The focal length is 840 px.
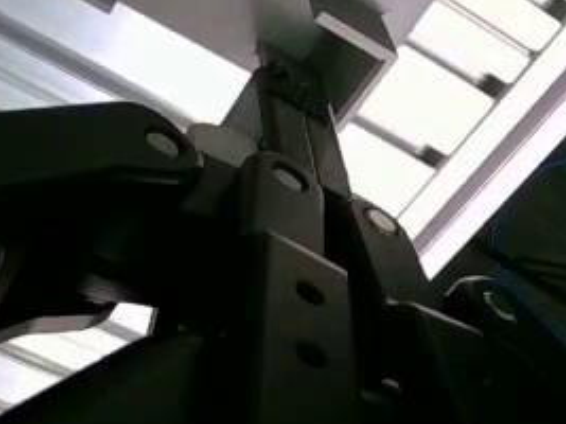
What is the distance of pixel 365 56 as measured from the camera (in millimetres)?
306

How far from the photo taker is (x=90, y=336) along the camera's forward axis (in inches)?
16.28

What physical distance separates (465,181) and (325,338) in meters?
0.299

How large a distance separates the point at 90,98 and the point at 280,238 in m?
0.254

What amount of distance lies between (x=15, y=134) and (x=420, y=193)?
11.65 inches

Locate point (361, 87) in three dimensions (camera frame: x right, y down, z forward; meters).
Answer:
(0.027, -0.044, 0.301)

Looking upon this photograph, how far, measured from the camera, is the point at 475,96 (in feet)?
1.168

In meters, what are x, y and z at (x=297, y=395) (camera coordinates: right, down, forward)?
(0.001, 0.017, 0.081)

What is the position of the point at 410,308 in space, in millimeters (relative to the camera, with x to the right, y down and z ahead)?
(16, 12, 109)

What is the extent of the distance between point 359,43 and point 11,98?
0.148 meters

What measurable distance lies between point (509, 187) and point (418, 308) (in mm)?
285

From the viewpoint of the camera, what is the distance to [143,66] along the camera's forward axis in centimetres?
33.5

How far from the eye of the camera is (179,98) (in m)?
0.344

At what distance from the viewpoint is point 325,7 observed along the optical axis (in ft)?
0.951

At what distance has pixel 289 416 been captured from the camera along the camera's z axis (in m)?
0.077

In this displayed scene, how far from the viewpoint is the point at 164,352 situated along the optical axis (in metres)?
0.087

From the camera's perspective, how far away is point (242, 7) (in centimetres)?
31.9
